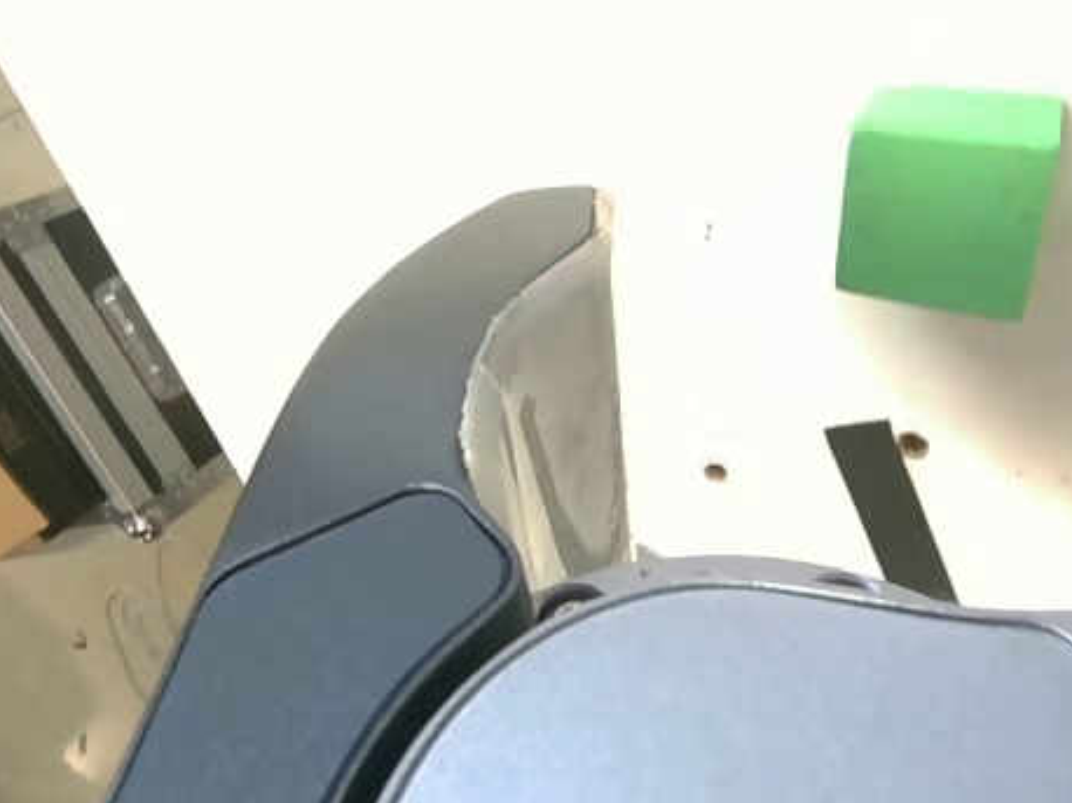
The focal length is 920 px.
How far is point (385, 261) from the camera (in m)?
0.32
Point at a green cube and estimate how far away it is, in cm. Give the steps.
Location: (951, 169)
Edge pixels: (846, 180), (1045, 211)
Size in pixels = √((1045 - 846)² + (211 - 180)²) = 201 px
Real size ≈ 3.9 cm
Distance from the camera = focal length × real size / size in pixels = 920 × 3.9 / 201 = 17.9 cm
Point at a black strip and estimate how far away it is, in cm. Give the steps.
Location: (869, 457)
Edge pixels: (865, 525), (922, 503)
Size in pixels = √((922 - 865)² + (525 - 503)²) = 61 px
Real size ≈ 1.9 cm
Distance from the camera = focal length × real size / size in pixels = 920 × 1.9 / 61 = 28.7 cm
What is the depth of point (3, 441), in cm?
96.3
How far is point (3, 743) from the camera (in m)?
3.07
